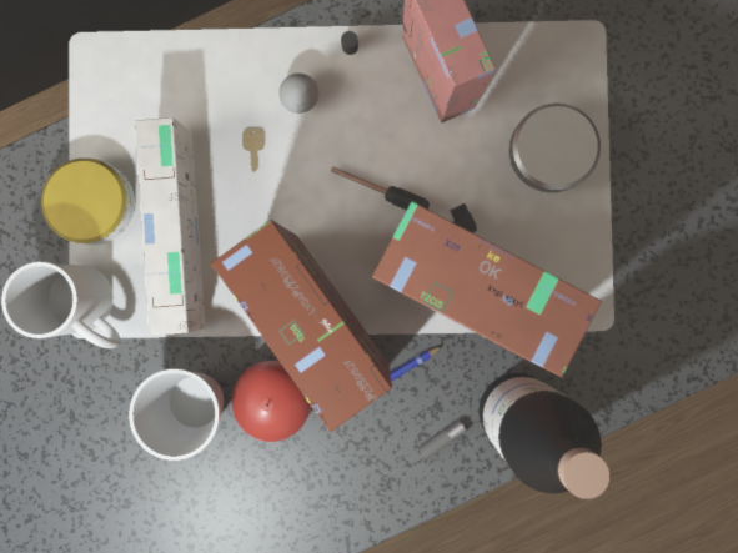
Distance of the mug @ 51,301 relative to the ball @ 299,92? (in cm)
About 32.6 centimetres
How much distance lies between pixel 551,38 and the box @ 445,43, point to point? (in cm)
About 20.9 centimetres
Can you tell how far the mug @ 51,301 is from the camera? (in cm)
About 89.0 centimetres
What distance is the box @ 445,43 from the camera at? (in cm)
About 72.6 centimetres
